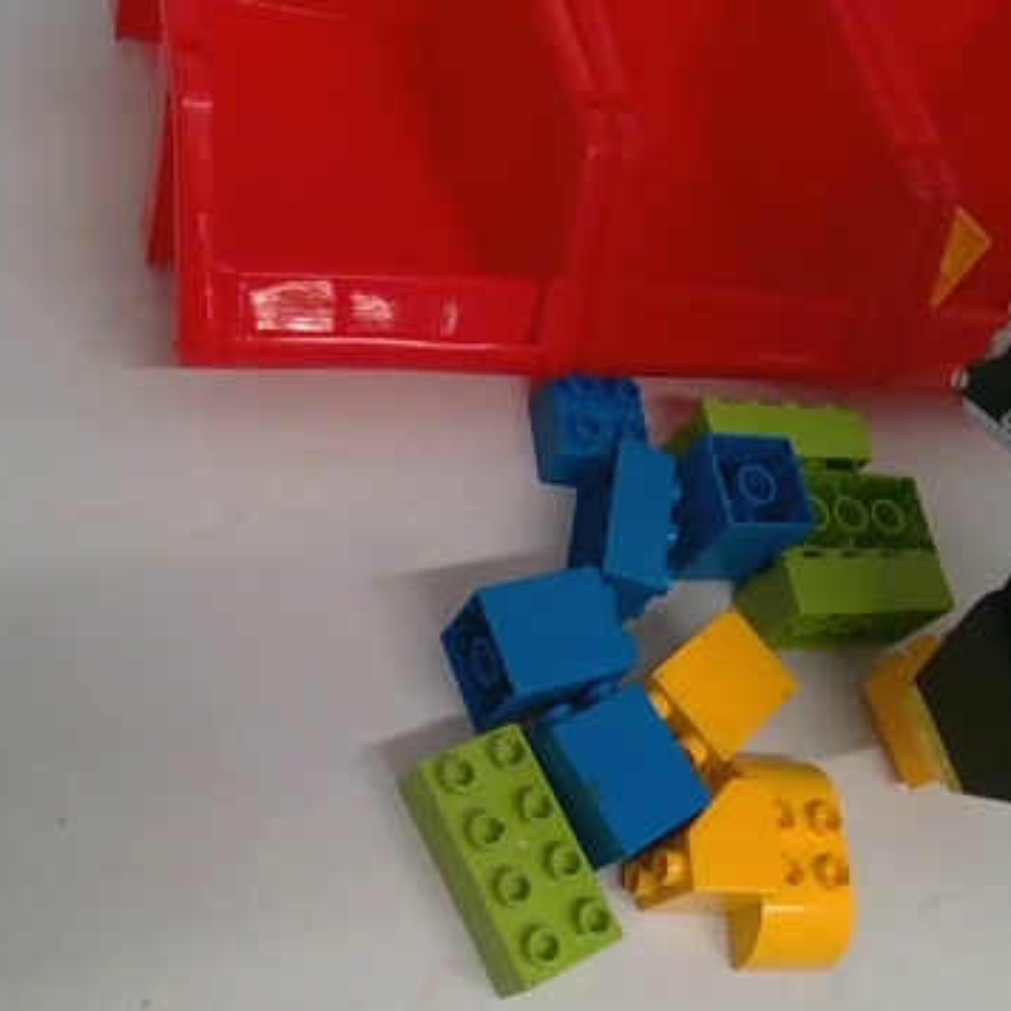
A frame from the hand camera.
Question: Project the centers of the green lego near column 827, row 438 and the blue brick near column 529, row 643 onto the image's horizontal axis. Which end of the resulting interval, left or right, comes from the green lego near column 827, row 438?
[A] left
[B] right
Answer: B

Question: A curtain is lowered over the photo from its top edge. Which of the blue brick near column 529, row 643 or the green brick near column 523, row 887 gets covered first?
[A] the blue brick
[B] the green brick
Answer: A

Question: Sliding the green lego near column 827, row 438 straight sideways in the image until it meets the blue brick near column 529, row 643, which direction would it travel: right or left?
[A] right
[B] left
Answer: B

